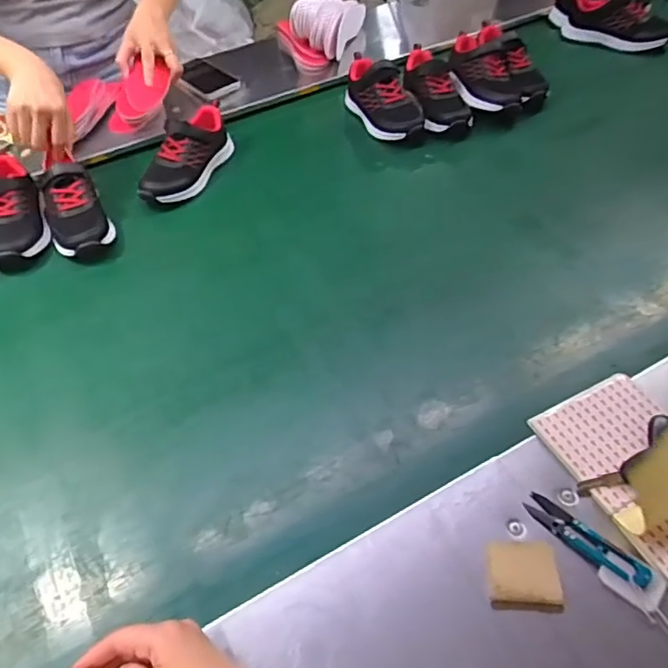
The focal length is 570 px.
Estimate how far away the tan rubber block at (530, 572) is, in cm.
47.2
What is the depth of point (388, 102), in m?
0.955
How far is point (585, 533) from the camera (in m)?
0.485
